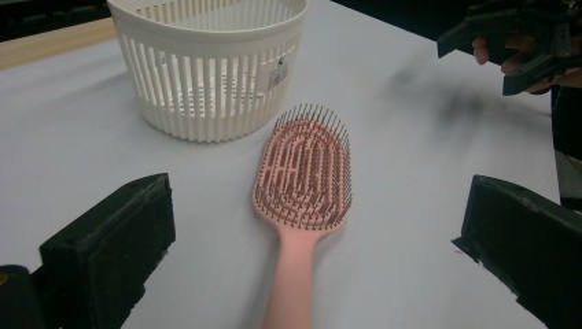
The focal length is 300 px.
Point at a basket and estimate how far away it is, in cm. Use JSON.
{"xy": [206, 82], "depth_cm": 21.1}
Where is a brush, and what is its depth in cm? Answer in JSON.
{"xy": [302, 170], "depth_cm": 24.7}
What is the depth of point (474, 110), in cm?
39.4
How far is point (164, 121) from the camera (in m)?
0.25
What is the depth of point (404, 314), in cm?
19.1
